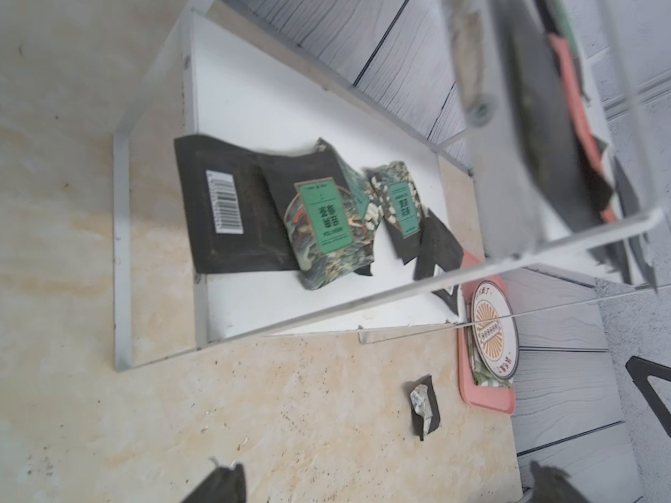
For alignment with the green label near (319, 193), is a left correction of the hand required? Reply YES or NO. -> YES
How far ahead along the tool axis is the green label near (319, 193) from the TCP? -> roughly 193 mm
